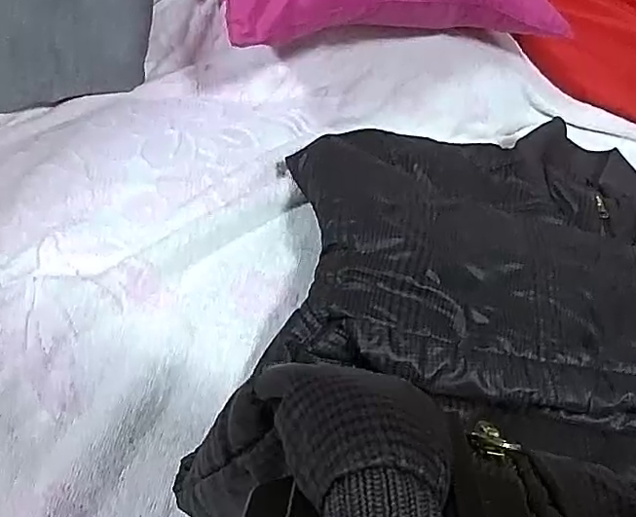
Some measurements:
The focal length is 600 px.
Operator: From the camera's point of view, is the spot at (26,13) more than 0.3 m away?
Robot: yes
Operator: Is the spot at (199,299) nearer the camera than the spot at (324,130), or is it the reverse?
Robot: the spot at (199,299)
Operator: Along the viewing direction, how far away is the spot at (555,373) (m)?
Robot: 0.302 m
